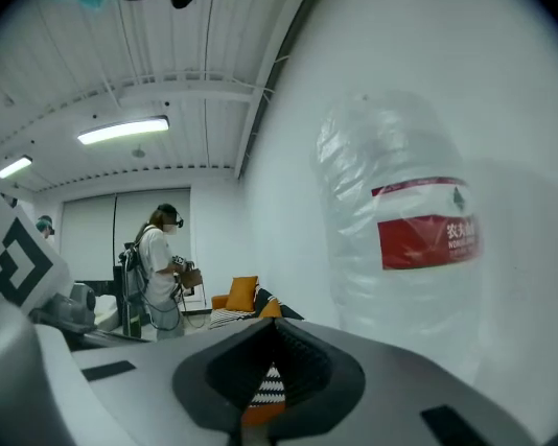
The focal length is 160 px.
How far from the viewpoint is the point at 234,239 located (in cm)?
283.1

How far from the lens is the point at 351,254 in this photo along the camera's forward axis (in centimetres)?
20.7

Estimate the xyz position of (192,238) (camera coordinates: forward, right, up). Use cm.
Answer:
(264.6, -155.6, -25.9)

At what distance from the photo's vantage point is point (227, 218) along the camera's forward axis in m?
2.888

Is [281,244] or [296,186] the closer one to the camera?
[296,186]

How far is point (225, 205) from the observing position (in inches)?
115.72

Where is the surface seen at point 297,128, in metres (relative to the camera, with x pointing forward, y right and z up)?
(1.015, 0.124, 0.642)

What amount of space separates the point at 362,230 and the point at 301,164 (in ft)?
2.868

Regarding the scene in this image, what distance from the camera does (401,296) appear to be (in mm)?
147

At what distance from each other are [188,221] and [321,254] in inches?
109.84

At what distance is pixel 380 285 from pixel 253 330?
16.5 centimetres

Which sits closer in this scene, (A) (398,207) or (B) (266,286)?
(A) (398,207)

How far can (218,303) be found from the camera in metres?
1.868

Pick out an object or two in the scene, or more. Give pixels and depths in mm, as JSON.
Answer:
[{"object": "bottle", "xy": [405, 243], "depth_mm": 148}]

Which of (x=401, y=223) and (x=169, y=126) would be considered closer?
(x=401, y=223)

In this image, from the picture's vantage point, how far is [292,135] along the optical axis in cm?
109.0

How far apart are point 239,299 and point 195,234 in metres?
1.543

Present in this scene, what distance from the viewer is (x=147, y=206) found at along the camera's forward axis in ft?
8.544
